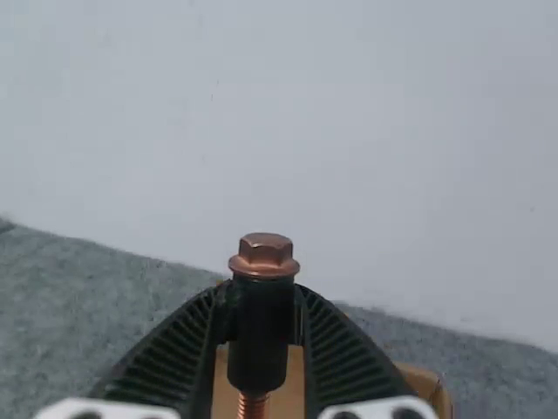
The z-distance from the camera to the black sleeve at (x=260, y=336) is 11.0 cm.
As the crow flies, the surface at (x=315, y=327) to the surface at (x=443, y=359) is 26.3 cm.
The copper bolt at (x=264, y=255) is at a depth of 11.1 cm.
